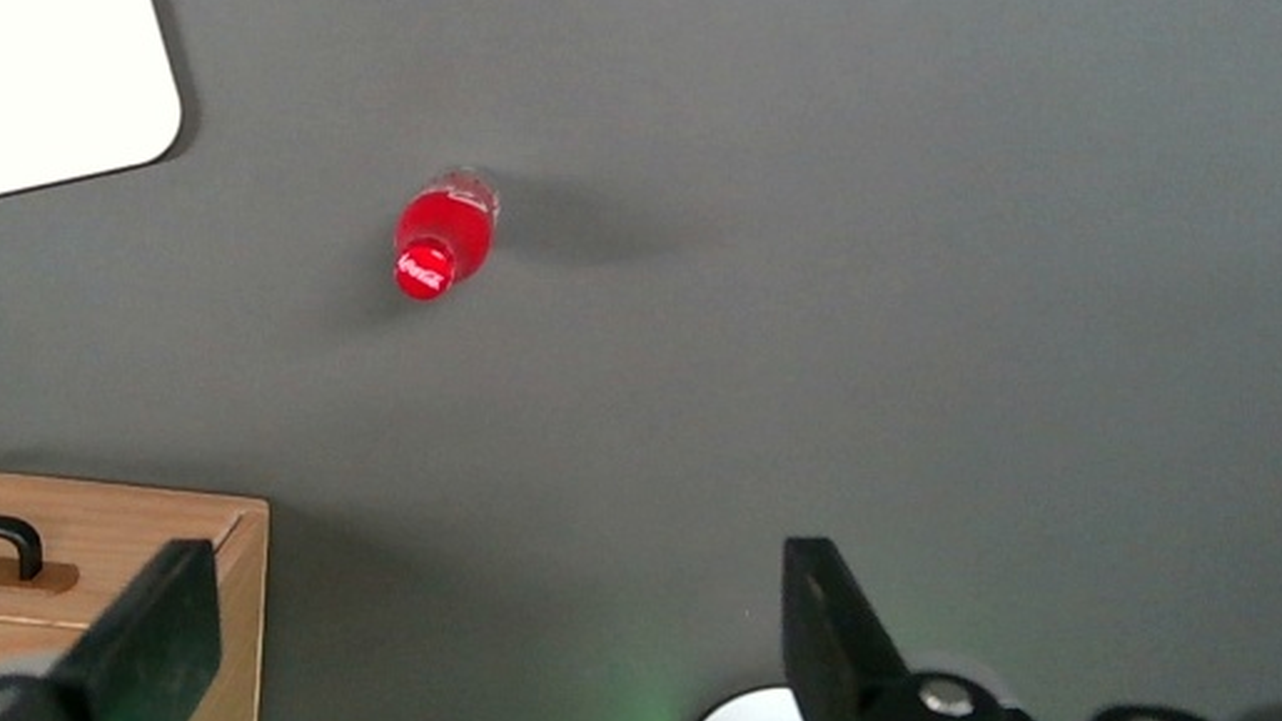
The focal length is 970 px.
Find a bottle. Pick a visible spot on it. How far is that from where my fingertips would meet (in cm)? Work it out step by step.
Where the fingertips would meet: at (489, 556), depth: about 15.5 cm
Bottle: at (447, 223), depth: about 50.7 cm
Forward = object depth - fingertip depth = 50.7 - 15.5 = 35.2 cm
Right of the fingertips: about -4.4 cm
Down from the fingertips: about -5.5 cm
Straight-line distance = sqrt(forward^2 + right^2 + down^2) = sqrt(35.2^2 + (-4.4)^2 + (-5.5)^2) = 35.9 cm
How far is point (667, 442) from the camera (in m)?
0.65
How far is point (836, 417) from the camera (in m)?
0.65
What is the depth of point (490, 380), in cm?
64.3
